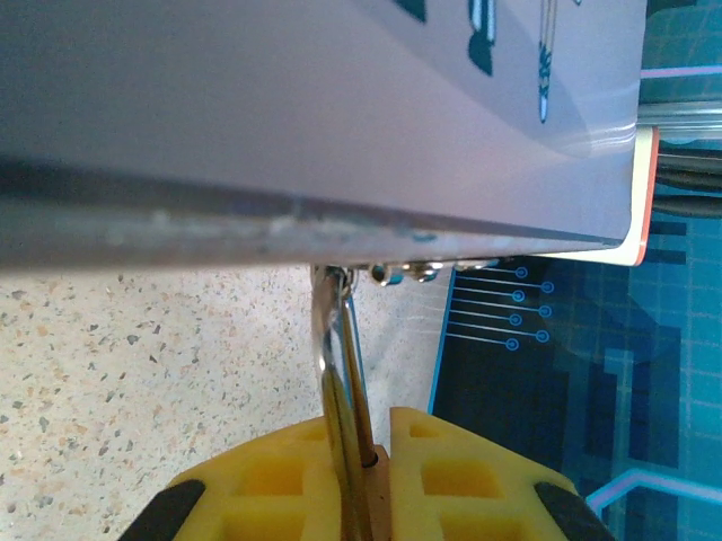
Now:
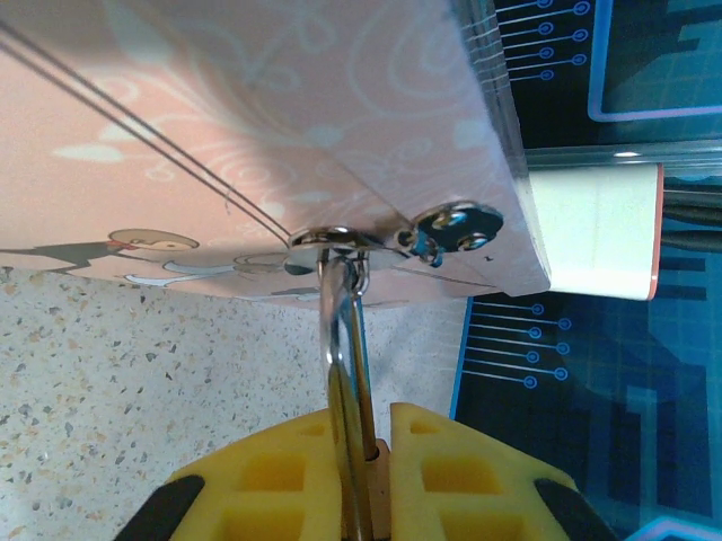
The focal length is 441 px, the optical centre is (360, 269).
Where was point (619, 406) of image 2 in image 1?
[597, 367]
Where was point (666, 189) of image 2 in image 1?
[659, 153]
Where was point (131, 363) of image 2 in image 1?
[111, 348]
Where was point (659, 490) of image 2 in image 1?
[631, 445]
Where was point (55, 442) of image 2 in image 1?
[29, 439]
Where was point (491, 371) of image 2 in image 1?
[474, 334]
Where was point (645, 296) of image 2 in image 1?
[633, 262]
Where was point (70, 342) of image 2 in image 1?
[39, 328]
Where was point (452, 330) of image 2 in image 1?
[438, 294]
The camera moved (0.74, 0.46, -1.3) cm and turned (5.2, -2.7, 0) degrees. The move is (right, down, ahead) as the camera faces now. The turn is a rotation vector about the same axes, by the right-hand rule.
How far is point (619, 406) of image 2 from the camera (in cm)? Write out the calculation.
Match in image 1: (597, 367)
Lens distortion: small
With the camera's turn undone = (597, 367) rotated by (-5.2, 2.7, 0) degrees = (631, 413)
Disparity in x = 631 − 619 = 12 px
Pixels from centre = 631 − 360 = 271 px
Depth = (focal length × move right − pixels from centre × move ahead) ÷ disparity = (441 × 0.74 − 271 × (-1.3)) ÷ 12 = (326.34 − (-352.3)) ÷ 12 = 678.64 ÷ 12 = 56.6 cm
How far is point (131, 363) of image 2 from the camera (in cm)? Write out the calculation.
Match in image 1: (111, 348)
Lens distortion: small
With the camera's turn undone = (111, 348) rotated by (-5.2, 2.7, 0) degrees = (133, 388)
Disparity in y = 388 − 363 = 25 px
Pixels from centre = 388 − 269 = 119 px
Depth = (focal length × move down − pixels from centre × move ahead) ÷ disparity = (441 × 0.46 − 119 × (-1.3)) ÷ 25 = (202.86 − (-154.7)) ÷ 25 = 357.56 ÷ 25 = 14.3 cm
